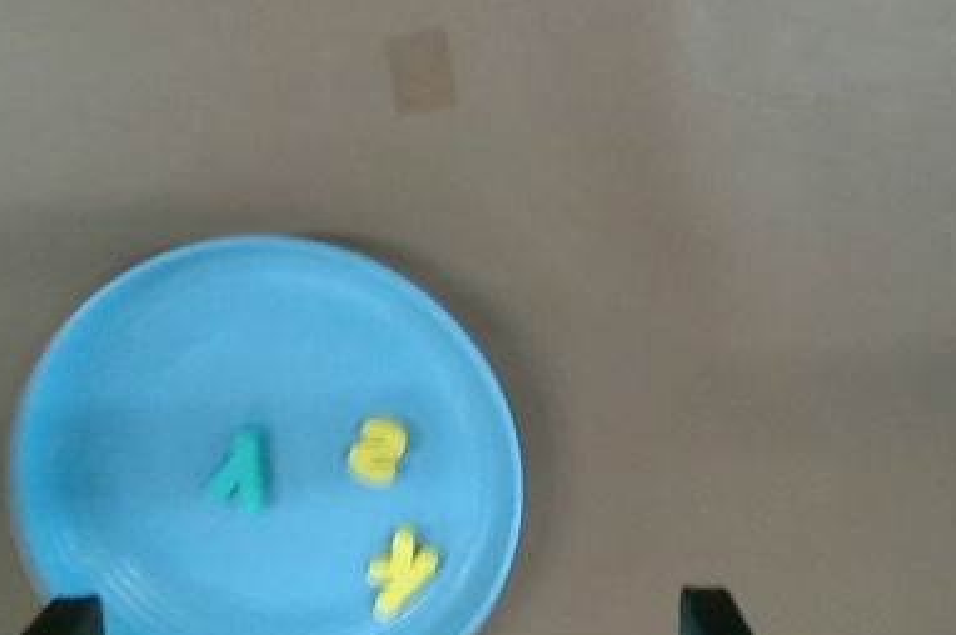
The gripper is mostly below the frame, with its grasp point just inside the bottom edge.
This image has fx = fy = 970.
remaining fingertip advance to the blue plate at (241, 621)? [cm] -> 22.8 centimeters
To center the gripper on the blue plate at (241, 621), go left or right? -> left
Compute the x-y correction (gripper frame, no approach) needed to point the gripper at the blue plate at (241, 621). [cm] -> 8.0 centimeters to the left, 11.5 centimeters down
